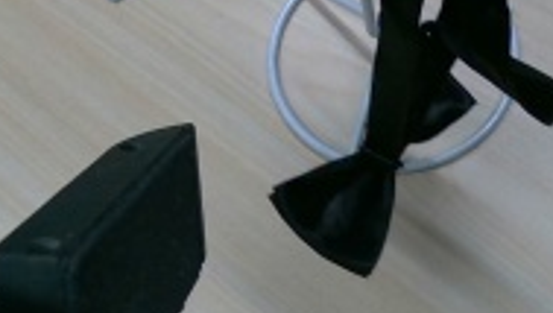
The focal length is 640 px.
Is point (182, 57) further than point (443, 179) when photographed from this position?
Yes

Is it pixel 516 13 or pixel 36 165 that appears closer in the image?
pixel 516 13

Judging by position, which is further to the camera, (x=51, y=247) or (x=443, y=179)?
(x=443, y=179)

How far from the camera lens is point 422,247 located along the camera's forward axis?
12.04 inches

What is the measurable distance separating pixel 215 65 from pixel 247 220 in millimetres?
90

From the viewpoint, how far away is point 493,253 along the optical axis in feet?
0.976

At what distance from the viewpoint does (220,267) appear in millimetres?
324

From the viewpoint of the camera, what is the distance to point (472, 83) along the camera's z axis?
1.069ft

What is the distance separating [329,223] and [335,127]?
0.398 feet

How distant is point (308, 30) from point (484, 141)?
11.6cm

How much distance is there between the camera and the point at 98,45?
1.246 ft

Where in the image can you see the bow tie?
(361, 200)

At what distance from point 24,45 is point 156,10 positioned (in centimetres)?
7.6

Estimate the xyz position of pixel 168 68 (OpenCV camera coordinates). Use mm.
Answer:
(-58, -49, 366)

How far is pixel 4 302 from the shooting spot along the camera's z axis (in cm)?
7.0

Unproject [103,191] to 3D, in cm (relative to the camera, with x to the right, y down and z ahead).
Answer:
(-2.0, 0.4, 8.0)

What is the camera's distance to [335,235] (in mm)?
221

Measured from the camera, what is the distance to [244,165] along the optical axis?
33.9 cm
